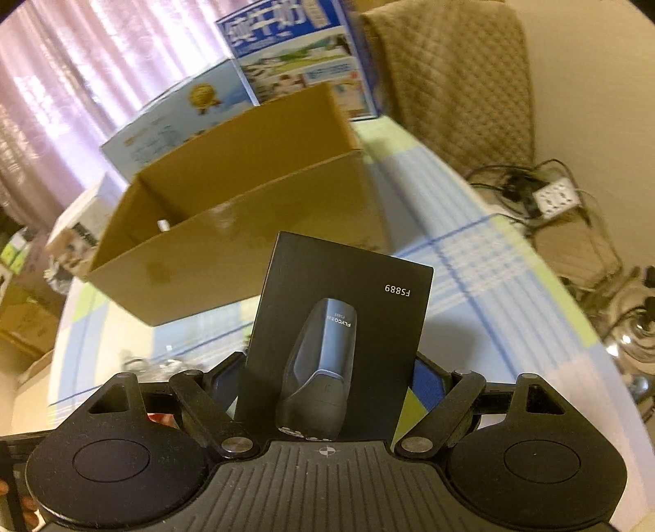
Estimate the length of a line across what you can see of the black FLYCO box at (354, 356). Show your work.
True span ≈ 6.5 cm
Endpoints: (252, 332), (412, 370)
Span in the image = √((412 − 252)² + (370 − 332)²) = 164 px
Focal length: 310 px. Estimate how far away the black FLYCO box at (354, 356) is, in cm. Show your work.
Depth = focal length × true span ÷ span in the image = 310 × 6.5 ÷ 164 = 12.3 cm
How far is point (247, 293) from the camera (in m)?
0.332
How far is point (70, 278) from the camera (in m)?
0.915
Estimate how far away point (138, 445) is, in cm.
4.9
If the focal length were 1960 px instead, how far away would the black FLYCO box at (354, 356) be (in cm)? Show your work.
Depth = focal length × true span ÷ span in the image = 1960 × 6.5 ÷ 164 = 77.7 cm
